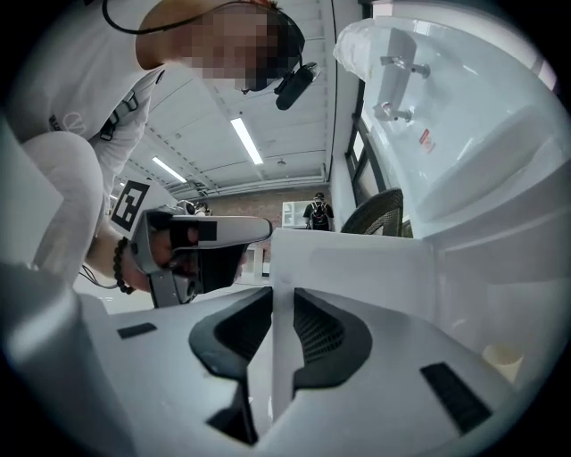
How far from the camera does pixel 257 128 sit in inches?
91.10

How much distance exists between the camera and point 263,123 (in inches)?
87.35

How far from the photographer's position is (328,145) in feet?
8.414

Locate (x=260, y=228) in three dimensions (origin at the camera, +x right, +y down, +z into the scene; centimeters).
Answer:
(-2.7, 0.3, 13.7)

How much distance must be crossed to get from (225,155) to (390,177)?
3481 mm

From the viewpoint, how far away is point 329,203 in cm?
343.8

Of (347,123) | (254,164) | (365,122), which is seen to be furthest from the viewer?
(254,164)

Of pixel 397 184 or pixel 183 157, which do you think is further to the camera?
pixel 183 157

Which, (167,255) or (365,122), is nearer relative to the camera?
(167,255)

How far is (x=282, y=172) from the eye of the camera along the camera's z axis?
3.698 meters

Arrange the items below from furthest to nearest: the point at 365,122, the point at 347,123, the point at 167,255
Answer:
the point at 347,123
the point at 365,122
the point at 167,255

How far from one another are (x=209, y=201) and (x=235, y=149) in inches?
95.51

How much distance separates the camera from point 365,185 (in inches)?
79.60

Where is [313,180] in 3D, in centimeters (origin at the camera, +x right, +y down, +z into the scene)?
(73.1, -120.4, 346.3)

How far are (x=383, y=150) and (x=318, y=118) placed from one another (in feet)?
4.886

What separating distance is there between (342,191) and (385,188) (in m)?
1.134

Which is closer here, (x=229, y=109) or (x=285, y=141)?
(x=229, y=109)

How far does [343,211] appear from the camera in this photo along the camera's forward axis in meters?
2.254

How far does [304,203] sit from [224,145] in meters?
2.394

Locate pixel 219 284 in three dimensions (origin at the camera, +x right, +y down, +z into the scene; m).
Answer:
(-0.086, 0.076, 0.158)

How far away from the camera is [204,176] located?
3789 mm

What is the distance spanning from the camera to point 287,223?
3.319 m

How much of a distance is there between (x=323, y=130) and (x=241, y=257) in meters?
3.018
